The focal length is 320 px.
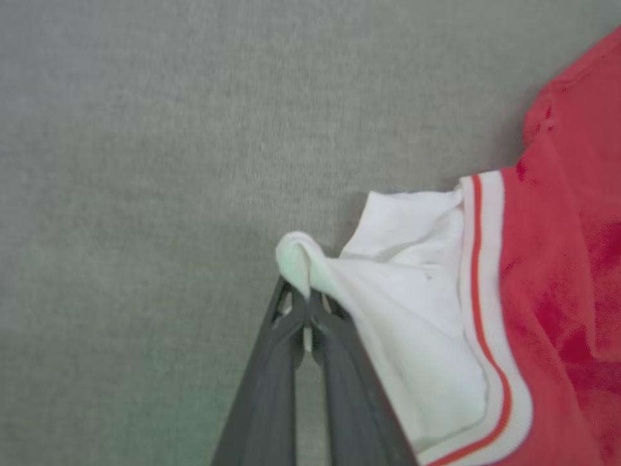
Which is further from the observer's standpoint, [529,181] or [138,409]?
[529,181]

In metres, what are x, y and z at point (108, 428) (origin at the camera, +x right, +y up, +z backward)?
(-0.074, -0.071, -0.115)

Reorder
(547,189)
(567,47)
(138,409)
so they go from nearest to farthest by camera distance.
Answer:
(138,409) < (547,189) < (567,47)

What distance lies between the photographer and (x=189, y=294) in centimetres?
12.5

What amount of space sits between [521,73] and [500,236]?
0.113m

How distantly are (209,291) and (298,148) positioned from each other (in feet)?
0.242

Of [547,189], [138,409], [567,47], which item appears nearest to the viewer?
[138,409]

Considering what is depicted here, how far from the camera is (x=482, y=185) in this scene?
0.481 feet

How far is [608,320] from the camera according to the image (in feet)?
0.474

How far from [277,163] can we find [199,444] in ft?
0.381

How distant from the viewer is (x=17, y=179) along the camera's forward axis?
126mm

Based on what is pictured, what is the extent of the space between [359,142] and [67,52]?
5.78 inches

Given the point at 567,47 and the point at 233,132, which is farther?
the point at 567,47

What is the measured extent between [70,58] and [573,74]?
0.906 ft

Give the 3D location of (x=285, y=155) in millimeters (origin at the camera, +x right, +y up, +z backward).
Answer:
(-11, 36, -144)

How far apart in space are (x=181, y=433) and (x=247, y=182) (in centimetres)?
10.1

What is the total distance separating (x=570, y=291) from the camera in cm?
13.9

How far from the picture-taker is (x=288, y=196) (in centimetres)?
14.0

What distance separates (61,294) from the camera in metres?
0.119

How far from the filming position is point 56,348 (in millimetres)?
116

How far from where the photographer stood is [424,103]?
0.165m

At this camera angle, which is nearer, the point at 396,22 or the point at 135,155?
the point at 135,155

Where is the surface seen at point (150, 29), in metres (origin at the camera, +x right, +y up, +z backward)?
(-0.080, 0.103, -0.154)
